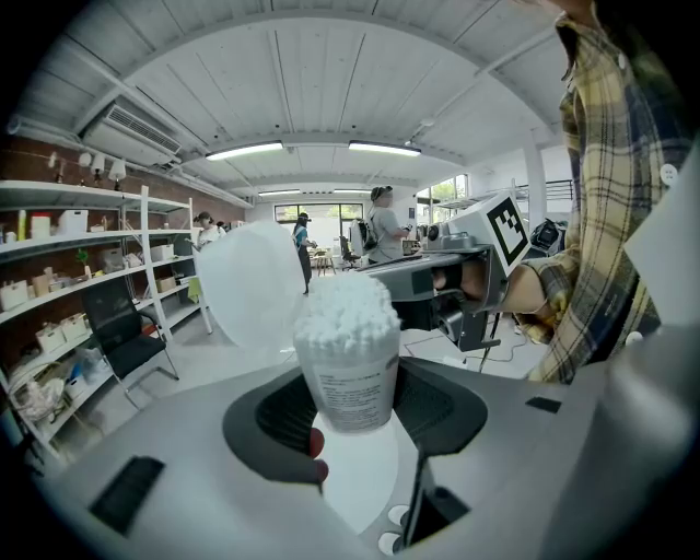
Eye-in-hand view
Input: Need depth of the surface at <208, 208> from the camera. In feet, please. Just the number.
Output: 10.7
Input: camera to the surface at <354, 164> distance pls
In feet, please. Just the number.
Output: 11.7
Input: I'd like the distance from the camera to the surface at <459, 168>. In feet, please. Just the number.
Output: 10.4
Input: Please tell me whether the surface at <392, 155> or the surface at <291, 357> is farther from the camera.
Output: surface at <392, 155>
